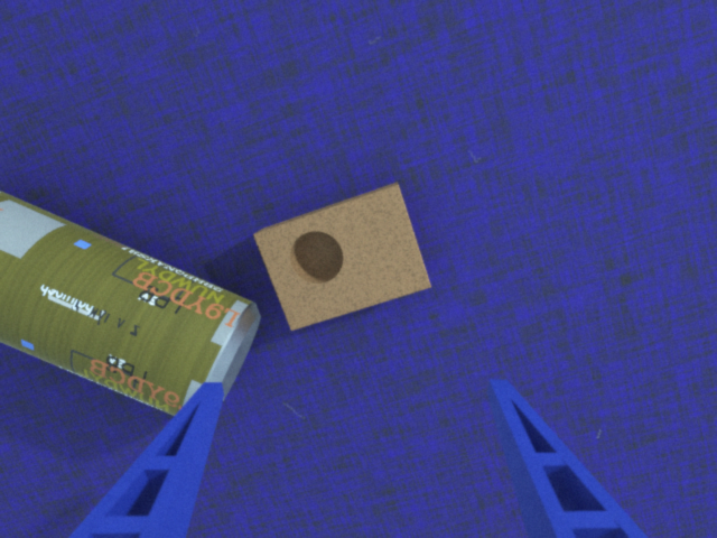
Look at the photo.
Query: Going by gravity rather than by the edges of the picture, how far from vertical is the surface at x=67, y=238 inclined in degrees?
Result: About 16°.
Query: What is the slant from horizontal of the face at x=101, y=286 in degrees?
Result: About 44°.
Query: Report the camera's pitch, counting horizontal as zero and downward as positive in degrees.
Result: About 76°.
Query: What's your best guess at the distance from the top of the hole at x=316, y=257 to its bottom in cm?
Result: About 1.2cm.
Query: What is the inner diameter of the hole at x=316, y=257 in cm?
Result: About 2.2cm.
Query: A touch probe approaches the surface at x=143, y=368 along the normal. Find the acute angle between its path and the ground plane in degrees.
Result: About 90°.
